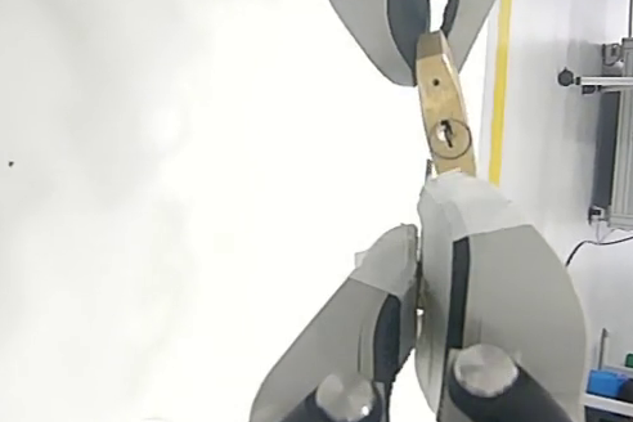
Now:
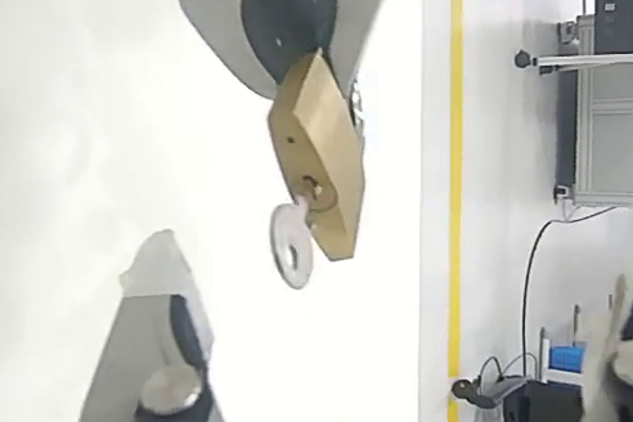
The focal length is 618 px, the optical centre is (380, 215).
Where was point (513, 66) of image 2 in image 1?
[557, 84]
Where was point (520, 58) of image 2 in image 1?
[563, 76]
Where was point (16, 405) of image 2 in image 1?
[112, 335]
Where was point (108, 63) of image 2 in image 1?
[215, 29]
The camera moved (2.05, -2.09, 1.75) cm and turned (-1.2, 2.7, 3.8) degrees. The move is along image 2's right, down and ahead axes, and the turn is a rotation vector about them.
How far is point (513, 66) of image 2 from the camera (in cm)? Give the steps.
Match in image 1: (557, 84)
Lens distortion: small
Corrected for the turn = (557, 84) rotated by (1.2, -2.7, -3.8) degrees = (517, 62)
Shift in x = 517 - 513 = 4 px, too small to triangulate
Depth by eye: about 266.0 cm
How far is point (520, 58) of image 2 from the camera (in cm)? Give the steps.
Match in image 1: (563, 76)
Lens distortion: small
Corrected for the turn = (563, 76) rotated by (1.2, -2.7, -3.8) degrees = (523, 53)
Shift in y = 53 - 58 = -5 px, too small to triangulate
Depth by eye: about 263.3 cm
